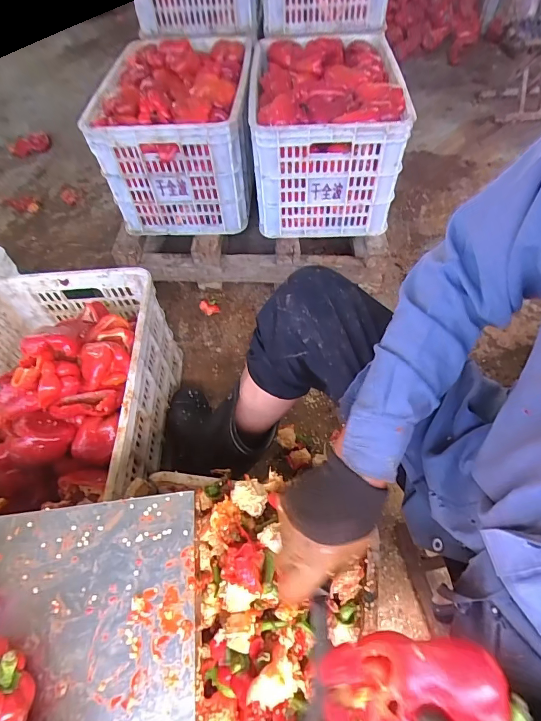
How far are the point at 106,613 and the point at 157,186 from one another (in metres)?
0.90

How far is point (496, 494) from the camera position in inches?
12.46

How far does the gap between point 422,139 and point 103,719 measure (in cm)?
191.1

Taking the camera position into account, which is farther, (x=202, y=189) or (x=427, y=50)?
(x=427, y=50)

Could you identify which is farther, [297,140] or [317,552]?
[297,140]

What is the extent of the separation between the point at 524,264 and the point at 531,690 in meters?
0.35

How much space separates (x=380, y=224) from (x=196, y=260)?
0.50 m

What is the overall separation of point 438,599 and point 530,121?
1890mm

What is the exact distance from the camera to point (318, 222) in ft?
3.33

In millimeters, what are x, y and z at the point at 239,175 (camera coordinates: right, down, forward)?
(-77, -467, 970)

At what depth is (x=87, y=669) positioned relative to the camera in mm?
370

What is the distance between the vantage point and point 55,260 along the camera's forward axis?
127.8cm

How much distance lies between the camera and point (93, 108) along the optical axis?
0.90 metres

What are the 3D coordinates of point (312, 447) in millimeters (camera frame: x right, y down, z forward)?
(96, 200, 881)

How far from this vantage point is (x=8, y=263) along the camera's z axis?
0.89 m

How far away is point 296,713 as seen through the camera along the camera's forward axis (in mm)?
449

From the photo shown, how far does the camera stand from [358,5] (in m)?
1.05

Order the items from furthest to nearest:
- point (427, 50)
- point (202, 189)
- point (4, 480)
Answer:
point (427, 50)
point (202, 189)
point (4, 480)

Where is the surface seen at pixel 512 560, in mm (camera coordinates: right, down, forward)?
(178, 147, 282)

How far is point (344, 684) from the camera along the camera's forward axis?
29.7 cm

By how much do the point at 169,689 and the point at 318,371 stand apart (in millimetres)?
406

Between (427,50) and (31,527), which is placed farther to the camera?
(427,50)

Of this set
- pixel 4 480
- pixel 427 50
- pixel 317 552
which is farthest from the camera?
pixel 427 50
